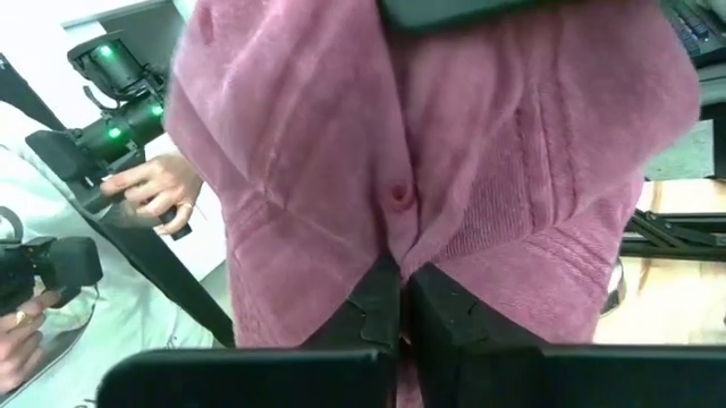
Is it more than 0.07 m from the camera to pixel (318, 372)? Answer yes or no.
no

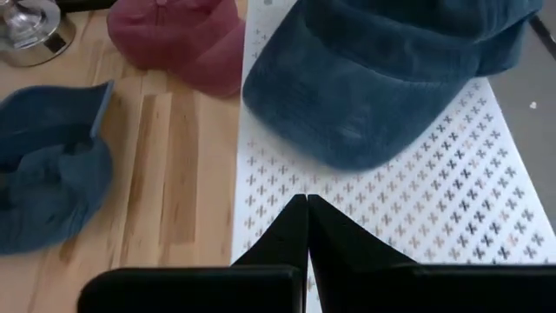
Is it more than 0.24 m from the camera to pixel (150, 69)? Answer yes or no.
yes

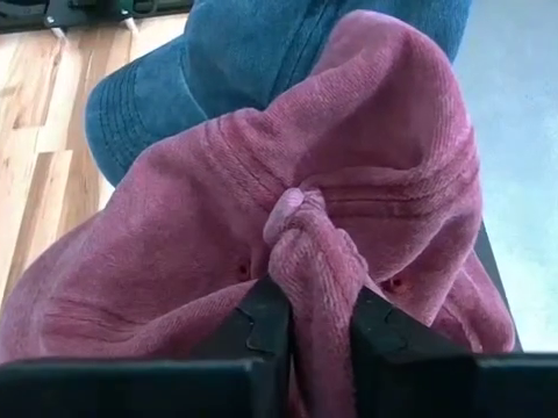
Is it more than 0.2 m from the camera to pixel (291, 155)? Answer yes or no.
no

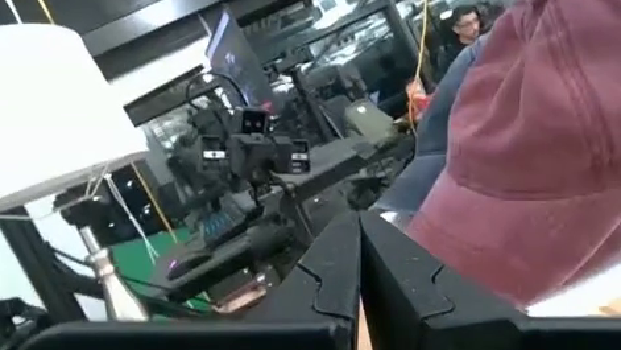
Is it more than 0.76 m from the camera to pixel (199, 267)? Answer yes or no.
yes

